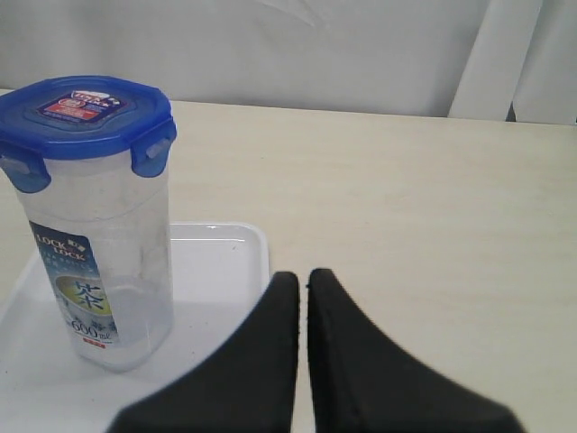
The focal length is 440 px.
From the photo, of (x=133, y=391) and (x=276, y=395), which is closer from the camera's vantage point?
(x=276, y=395)

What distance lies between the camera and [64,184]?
0.677 feet

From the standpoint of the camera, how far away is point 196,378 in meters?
0.066

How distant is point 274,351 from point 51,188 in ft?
0.569

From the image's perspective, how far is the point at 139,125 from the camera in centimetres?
21.1

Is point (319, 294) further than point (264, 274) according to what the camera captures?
No

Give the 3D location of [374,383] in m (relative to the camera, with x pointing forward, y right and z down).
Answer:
(0.063, 0.012, 0.026)

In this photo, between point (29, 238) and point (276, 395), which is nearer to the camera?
point (276, 395)

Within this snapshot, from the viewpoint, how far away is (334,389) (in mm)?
64

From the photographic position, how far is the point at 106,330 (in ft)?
0.936

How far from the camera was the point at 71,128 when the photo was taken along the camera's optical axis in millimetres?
204

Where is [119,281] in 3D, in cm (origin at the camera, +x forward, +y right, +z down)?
(26.1, -9.8, 4.9)

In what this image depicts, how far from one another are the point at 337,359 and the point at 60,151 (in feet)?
0.556

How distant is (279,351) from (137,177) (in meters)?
0.170

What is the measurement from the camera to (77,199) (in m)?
0.214

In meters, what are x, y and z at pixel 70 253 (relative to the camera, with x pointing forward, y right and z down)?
(0.237, -0.115, 0.029)

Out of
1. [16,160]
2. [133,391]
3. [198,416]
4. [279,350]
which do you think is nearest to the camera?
[198,416]

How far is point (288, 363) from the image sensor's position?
73 millimetres

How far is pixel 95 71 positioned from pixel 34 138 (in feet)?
1.496

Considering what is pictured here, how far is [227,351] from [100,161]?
0.155m

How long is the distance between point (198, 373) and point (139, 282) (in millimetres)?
219

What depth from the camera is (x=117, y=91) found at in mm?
235

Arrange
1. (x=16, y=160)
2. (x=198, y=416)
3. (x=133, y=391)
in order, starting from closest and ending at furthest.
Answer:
(x=198, y=416) → (x=16, y=160) → (x=133, y=391)
